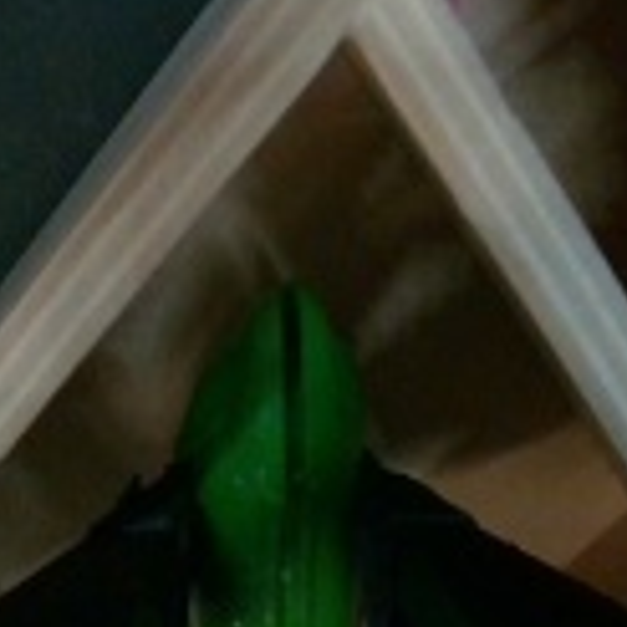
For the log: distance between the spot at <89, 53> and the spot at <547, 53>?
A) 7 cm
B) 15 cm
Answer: A
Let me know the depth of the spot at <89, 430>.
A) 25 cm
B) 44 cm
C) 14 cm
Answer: C
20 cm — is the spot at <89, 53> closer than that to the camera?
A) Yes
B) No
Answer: A
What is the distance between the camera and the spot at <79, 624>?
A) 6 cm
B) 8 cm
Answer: B
